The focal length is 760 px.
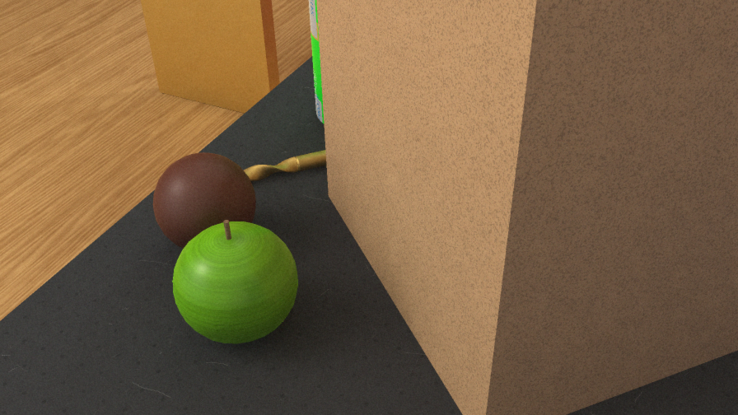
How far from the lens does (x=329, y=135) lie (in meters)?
0.45

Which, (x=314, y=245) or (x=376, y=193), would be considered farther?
(x=314, y=245)

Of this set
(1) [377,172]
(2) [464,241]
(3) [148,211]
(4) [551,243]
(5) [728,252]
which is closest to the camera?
(4) [551,243]

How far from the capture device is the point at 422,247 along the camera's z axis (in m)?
0.34

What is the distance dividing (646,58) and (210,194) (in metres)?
0.24

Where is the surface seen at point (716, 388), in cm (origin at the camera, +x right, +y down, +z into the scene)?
(16.3, 8.5, 35.6)

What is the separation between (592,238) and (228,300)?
0.17m

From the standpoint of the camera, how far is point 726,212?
11.93 inches

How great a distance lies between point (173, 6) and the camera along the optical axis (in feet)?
6.05

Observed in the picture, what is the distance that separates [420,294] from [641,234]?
4.38 inches

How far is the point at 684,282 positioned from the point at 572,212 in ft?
0.29

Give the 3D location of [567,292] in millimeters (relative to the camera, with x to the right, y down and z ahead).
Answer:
(77, 33, 293)

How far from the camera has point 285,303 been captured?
0.36 m

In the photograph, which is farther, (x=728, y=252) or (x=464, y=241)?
(x=728, y=252)

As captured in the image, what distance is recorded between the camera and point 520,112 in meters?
0.23

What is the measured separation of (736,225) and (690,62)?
0.10 metres

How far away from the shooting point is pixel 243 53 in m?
1.83

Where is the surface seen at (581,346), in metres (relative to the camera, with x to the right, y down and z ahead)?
(0.089, 0.058, 0.318)

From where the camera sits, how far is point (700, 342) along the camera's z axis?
0.36 meters

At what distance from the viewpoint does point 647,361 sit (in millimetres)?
346

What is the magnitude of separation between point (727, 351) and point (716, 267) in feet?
0.23

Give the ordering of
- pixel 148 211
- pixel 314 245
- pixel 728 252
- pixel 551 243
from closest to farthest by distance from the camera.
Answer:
pixel 551 243 → pixel 728 252 → pixel 314 245 → pixel 148 211
